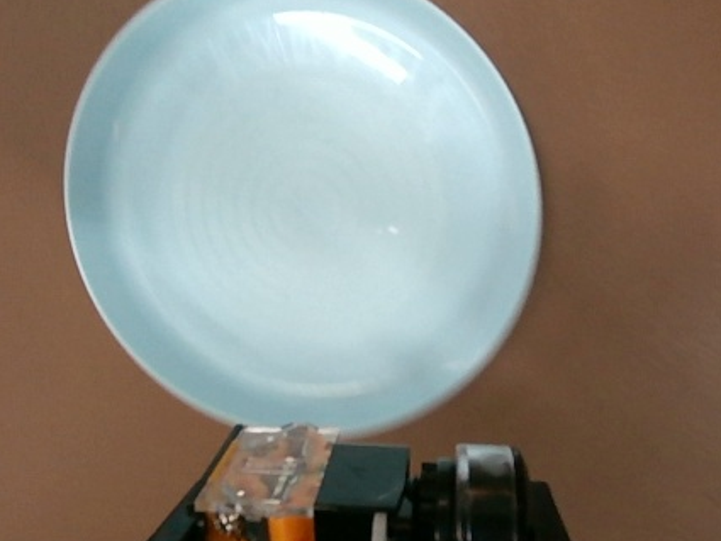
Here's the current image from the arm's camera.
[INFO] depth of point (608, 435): 28 cm
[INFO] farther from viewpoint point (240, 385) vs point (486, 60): point (240, 385)
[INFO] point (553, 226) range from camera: 26 cm
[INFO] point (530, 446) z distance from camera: 28 cm
